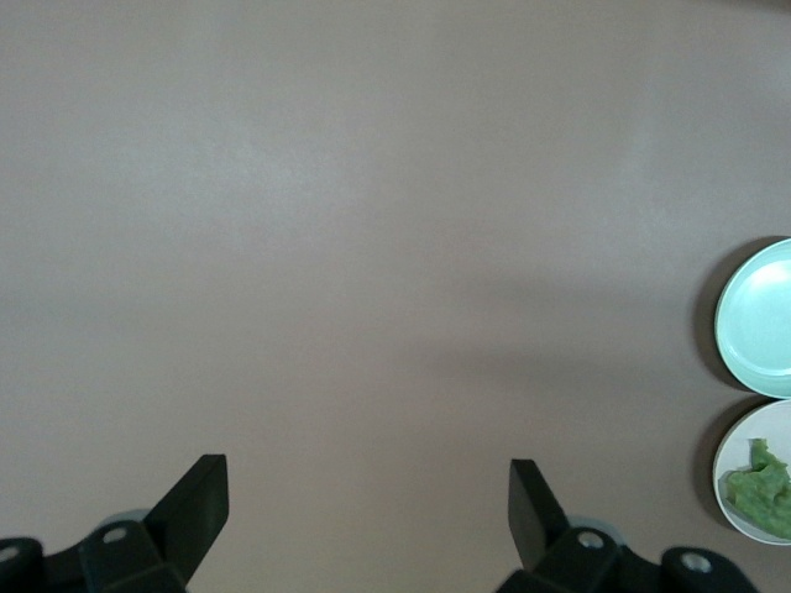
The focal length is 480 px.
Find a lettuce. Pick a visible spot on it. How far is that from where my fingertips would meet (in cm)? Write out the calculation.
Where the fingertips would meet: at (369, 482), depth ≈ 16.4 cm
Lettuce: at (759, 486), depth ≈ 59.9 cm
Ahead = object depth − fingertip depth = 59.9 − 16.4 = 43.5 cm
Right of the fingertips ≈ 46.5 cm
Down from the fingertips ≈ 17.0 cm
Distance = √(ahead² + right² + down²) = √(43.5² + 46.5² + 17.0²) = 65.9 cm
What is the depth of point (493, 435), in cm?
61.1
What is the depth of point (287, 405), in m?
0.602
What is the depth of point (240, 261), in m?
0.573
